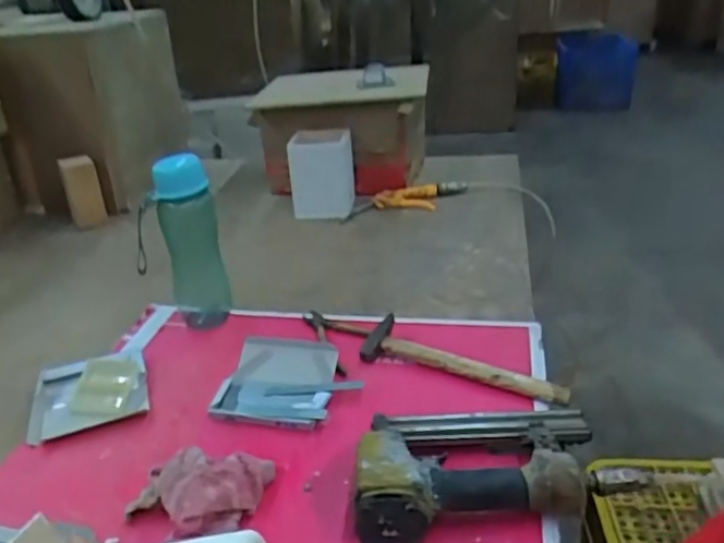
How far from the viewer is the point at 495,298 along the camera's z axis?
36.59 inches

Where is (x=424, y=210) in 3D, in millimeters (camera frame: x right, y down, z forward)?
(120, -116, 1245)

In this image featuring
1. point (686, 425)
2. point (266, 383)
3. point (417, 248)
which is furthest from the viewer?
point (686, 425)

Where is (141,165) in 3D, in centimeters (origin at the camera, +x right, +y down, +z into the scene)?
(-47.0, -22.6, 134.2)

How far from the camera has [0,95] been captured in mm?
1203

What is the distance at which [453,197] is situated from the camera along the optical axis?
1.284m

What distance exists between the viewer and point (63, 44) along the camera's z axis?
117.6 centimetres

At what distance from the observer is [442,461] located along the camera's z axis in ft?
1.988

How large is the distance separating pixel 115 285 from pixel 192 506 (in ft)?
1.745

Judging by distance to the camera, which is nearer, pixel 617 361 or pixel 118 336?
pixel 118 336

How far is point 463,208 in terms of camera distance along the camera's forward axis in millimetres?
1239

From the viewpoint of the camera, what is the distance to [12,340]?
88.5 centimetres

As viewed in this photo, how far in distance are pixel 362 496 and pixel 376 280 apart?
51.0 cm

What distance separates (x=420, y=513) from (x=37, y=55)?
1104 mm

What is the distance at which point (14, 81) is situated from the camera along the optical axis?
1197mm

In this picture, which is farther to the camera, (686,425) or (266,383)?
(686,425)

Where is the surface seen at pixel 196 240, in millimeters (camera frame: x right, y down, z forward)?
(-228, -43, 875)

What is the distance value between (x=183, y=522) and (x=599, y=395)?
4.373ft

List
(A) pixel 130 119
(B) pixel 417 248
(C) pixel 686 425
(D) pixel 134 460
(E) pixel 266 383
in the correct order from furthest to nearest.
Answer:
(C) pixel 686 425 > (A) pixel 130 119 > (B) pixel 417 248 > (E) pixel 266 383 > (D) pixel 134 460

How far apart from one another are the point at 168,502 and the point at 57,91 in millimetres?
935

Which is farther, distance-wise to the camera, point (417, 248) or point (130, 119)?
point (130, 119)

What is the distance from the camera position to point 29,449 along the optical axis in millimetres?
694

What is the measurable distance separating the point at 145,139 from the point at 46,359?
0.631m
